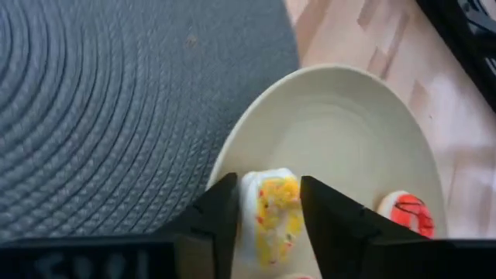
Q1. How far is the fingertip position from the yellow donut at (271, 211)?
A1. 16 mm.

